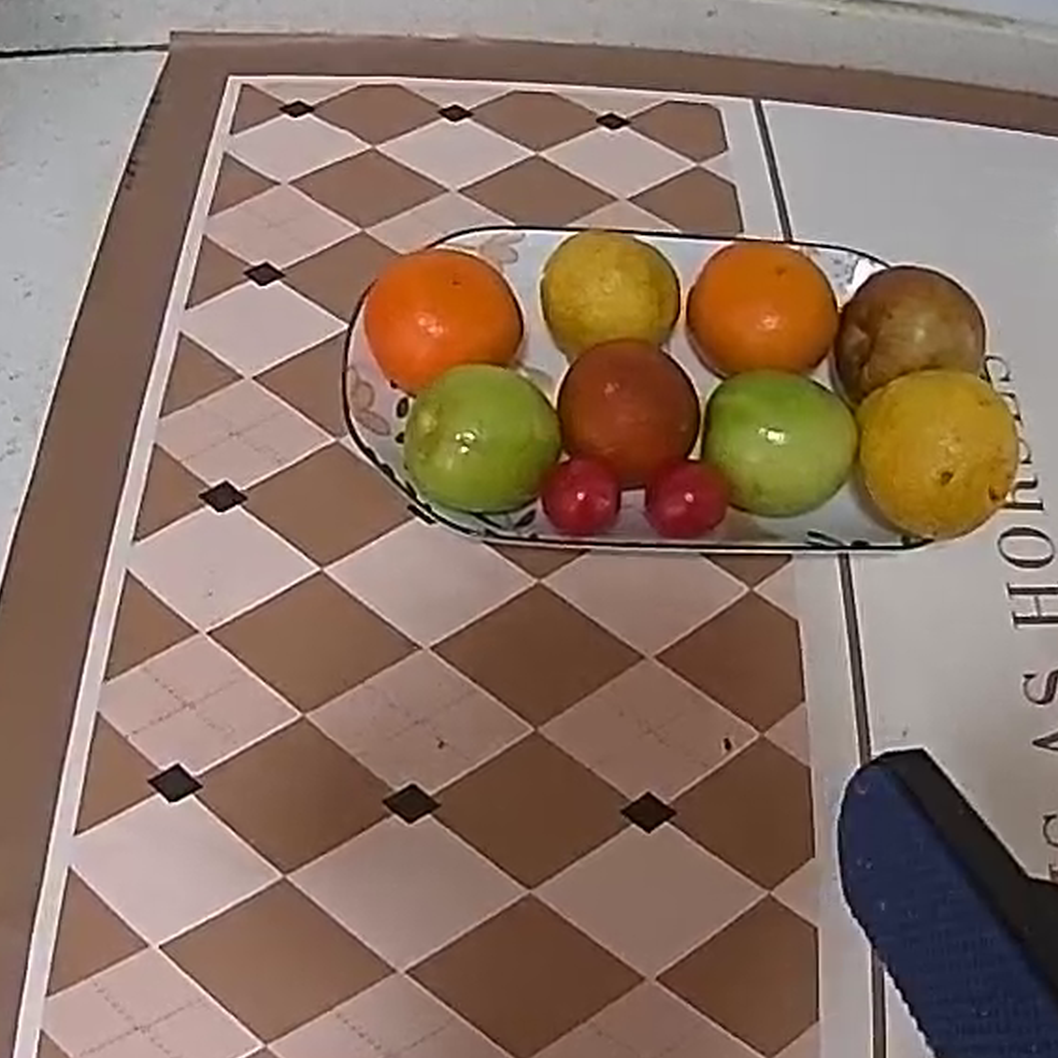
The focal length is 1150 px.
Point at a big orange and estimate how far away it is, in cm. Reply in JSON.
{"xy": [756, 305], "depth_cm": 44.1}
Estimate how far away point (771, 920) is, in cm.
35.3
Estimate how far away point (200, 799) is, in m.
0.389
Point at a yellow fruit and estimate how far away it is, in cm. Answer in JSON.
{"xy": [933, 440], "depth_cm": 37.2}
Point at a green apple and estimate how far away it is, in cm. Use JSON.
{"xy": [778, 430], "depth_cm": 40.4}
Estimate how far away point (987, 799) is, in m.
0.369
